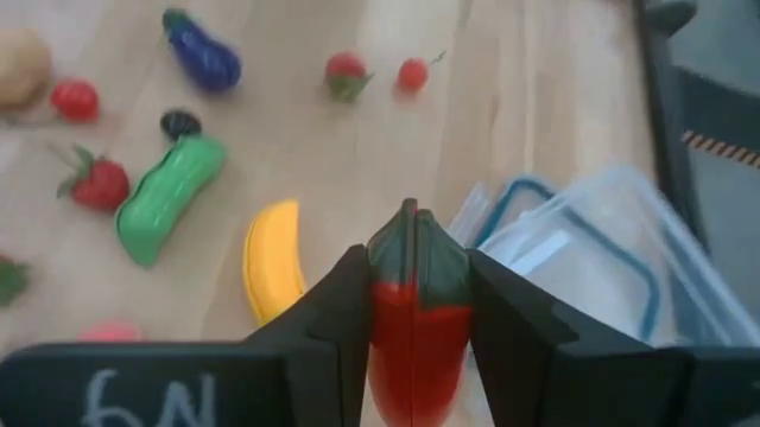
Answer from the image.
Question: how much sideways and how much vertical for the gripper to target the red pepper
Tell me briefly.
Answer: It needs 0.004 meters to the left and 0.000 meters down.

